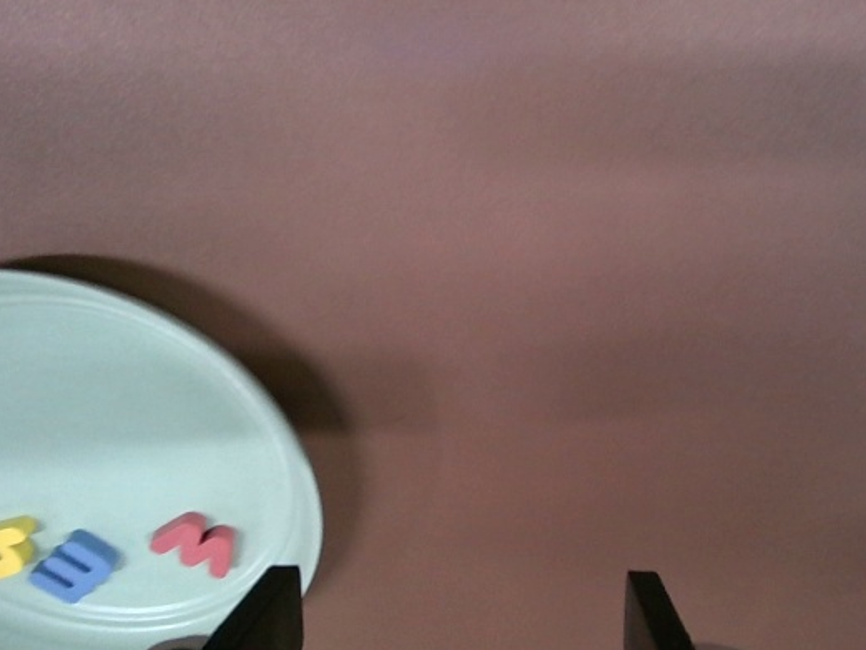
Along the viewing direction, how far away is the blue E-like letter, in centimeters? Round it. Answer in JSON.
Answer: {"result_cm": 28}
